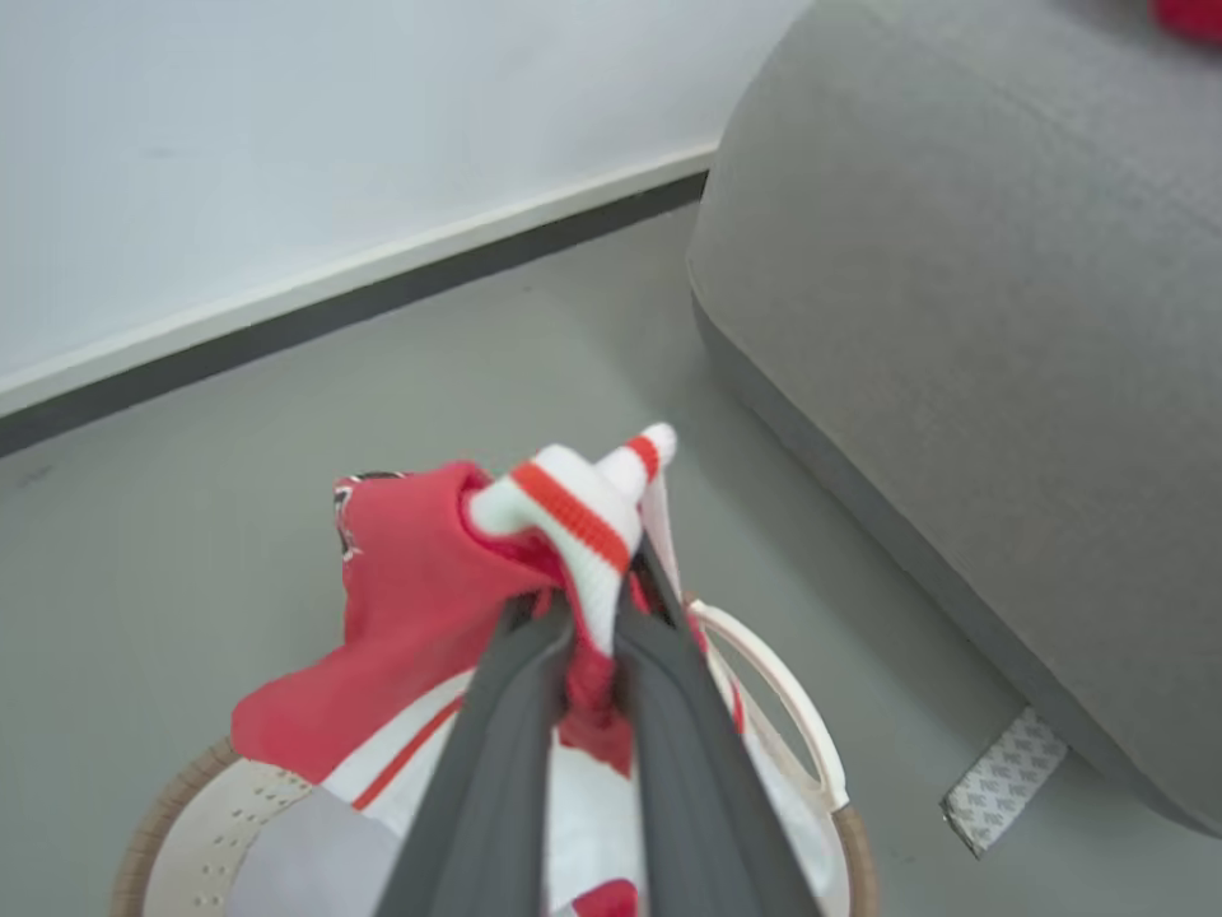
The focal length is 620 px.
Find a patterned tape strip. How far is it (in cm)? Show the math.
Location: (1003, 781)
Opposite edges: (979, 760), (1026, 803)
Span in pixels = √((1026 - 979)² + (803 - 760)²) = 64 px
Real span ≈ 4.4 cm
Distance = focal length × real span / span in pixels = 620 × 4.4 / 64 = 42.6 cm
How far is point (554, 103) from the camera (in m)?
0.556
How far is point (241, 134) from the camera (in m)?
0.431
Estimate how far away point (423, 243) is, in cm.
57.8
